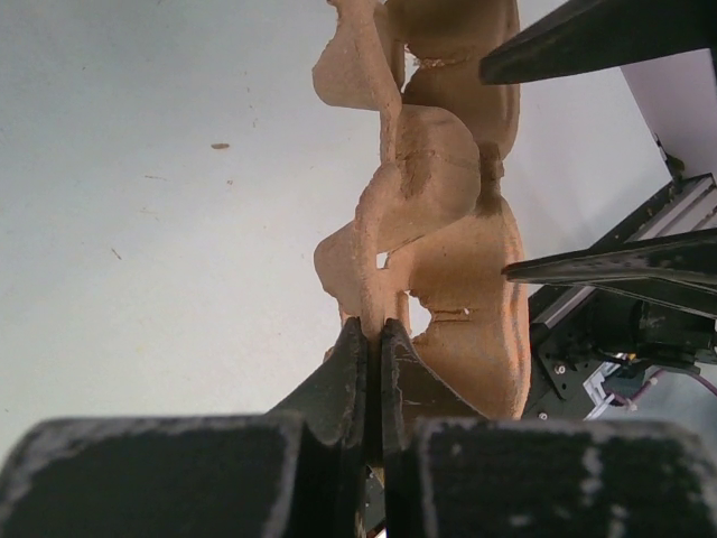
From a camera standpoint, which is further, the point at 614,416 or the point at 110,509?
the point at 614,416

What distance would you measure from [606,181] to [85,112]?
558 mm

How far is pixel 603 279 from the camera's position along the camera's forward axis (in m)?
0.13

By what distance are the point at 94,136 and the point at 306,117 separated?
0.17 metres

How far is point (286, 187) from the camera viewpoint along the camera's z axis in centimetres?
43.1

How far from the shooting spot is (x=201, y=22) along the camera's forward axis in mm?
418

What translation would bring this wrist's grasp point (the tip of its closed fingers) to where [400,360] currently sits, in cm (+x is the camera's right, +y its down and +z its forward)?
(0.3, 0.2, -4.4)

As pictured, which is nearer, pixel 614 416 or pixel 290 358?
pixel 290 358

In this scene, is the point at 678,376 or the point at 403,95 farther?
the point at 678,376

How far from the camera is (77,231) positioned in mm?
369

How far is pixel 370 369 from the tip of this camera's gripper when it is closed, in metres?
0.04

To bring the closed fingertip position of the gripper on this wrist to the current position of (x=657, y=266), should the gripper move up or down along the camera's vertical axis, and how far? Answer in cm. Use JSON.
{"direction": "up", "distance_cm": 1.9}

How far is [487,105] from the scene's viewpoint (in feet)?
0.65

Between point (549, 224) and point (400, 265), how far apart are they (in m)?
0.40

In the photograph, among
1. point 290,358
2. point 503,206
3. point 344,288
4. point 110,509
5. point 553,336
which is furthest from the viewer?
point 553,336

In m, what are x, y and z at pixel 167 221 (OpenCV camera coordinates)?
(-0.152, -0.038, 0.392)

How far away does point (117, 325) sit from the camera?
0.37 meters

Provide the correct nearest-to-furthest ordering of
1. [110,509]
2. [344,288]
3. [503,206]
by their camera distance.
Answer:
[110,509] → [344,288] → [503,206]

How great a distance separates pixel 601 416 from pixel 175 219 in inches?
19.52

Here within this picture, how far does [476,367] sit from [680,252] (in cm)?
9.6

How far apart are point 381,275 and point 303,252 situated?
0.30 m

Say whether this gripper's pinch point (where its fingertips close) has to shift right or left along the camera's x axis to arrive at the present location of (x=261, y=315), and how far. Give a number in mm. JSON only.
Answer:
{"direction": "left", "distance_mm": 87}

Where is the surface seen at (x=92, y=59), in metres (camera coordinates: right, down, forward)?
(-0.207, -0.163, 0.384)

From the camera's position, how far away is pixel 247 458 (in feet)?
0.11

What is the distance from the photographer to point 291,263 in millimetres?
426

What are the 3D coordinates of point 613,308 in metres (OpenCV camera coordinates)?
(0.277, 0.043, 0.508)

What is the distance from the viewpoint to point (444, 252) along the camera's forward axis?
20.3 cm
